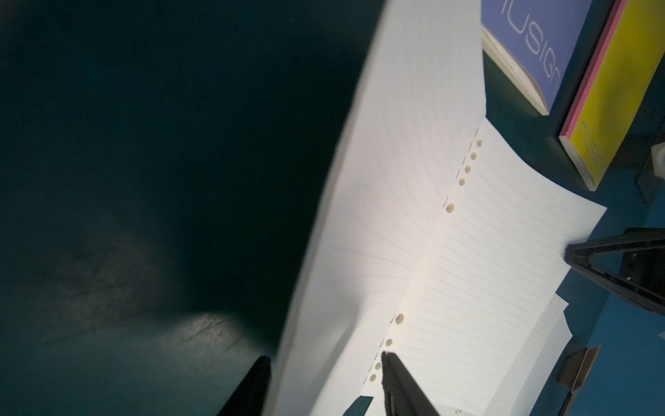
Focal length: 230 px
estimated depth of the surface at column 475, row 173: 16.7 cm
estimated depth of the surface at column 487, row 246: 19.0 cm
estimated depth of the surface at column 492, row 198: 18.1 cm
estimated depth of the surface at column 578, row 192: 26.8 cm
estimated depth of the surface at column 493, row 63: 15.6 cm
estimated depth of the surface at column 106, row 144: 8.0 cm
